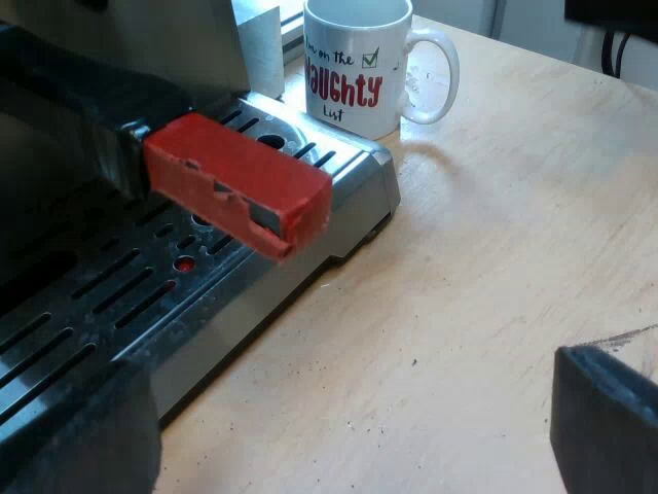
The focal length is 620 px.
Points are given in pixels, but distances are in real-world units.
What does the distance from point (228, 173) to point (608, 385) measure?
0.308 feet

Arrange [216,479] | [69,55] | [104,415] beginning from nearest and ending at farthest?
[104,415] < [69,55] < [216,479]

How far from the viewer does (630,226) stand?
0.437 metres

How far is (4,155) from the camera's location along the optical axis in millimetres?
317

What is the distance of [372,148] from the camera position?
401 millimetres

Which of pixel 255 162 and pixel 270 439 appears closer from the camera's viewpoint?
pixel 255 162

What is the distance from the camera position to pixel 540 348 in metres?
0.359

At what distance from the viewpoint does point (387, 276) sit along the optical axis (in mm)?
397

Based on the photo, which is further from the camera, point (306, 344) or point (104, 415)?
point (306, 344)

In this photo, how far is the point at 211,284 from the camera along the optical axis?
311 millimetres

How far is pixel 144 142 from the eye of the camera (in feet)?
0.511

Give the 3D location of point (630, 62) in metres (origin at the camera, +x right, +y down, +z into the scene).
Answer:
(0.598, -0.408, 1.281)

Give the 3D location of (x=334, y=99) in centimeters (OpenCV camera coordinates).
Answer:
(-0.2, -12.6, 48.3)

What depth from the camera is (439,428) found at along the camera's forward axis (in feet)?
1.049

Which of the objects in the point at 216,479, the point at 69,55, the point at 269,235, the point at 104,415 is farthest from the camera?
the point at 216,479

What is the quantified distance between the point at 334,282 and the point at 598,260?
0.573 ft

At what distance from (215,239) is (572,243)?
9.46 inches

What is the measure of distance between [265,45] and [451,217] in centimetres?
20.9

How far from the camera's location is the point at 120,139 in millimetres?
157

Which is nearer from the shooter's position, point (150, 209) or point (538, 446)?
point (538, 446)

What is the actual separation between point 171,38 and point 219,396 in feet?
0.689

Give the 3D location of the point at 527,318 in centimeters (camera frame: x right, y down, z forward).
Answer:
(11.4, 3.4, 37.5)

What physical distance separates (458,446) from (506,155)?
0.265m
